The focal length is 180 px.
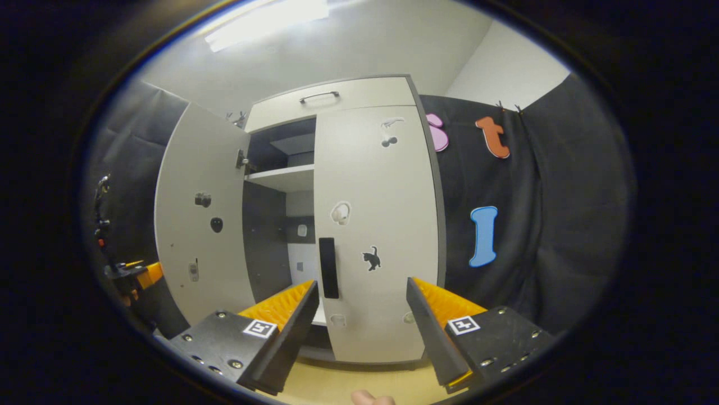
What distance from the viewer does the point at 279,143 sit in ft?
1.889

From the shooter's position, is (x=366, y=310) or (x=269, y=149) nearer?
(x=366, y=310)

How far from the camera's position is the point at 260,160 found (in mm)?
515

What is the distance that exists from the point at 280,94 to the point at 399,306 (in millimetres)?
786

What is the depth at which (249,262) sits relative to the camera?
0.422 m

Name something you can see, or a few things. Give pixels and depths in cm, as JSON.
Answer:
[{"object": "white cabinet", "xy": [331, 99], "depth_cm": 42.9}]

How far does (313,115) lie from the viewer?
0.429 m

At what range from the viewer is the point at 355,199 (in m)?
0.384

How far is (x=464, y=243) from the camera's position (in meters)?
0.741

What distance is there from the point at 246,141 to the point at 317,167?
0.869 feet

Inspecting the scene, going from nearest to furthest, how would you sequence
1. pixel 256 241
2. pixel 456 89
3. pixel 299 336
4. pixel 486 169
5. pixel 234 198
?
pixel 299 336 → pixel 234 198 → pixel 256 241 → pixel 486 169 → pixel 456 89

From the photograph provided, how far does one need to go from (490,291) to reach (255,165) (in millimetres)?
1268

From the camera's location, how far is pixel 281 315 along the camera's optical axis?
0.277ft

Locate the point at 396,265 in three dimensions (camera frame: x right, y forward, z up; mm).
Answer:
(77, 359, -141)

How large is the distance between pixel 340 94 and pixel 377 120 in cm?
16.4

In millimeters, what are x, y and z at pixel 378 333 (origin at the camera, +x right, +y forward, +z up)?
(44, 347, -358)

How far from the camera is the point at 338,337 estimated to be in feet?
1.171

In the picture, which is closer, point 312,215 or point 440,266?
point 440,266
